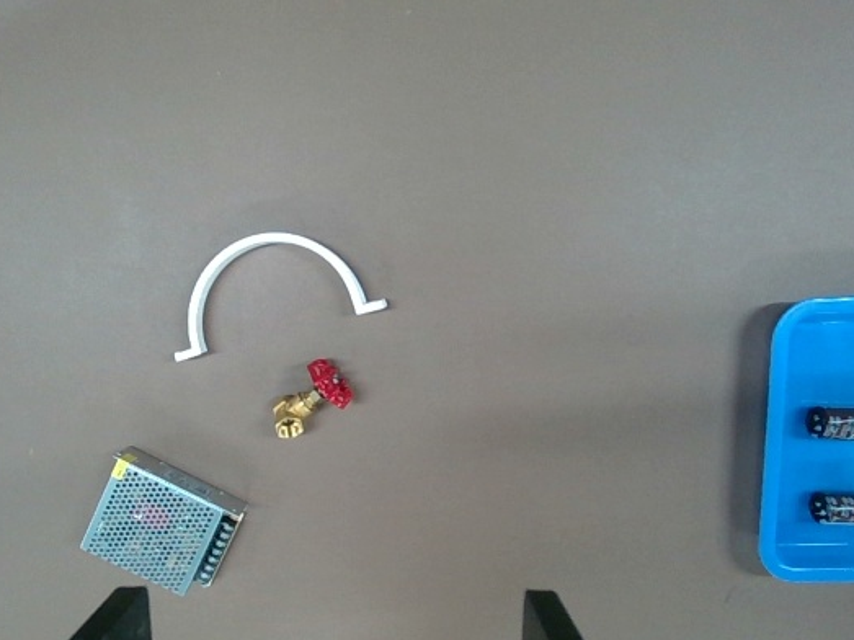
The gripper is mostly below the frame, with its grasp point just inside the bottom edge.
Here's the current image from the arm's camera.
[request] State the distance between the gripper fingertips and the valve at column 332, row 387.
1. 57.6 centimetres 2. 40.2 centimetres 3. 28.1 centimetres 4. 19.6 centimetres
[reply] 2
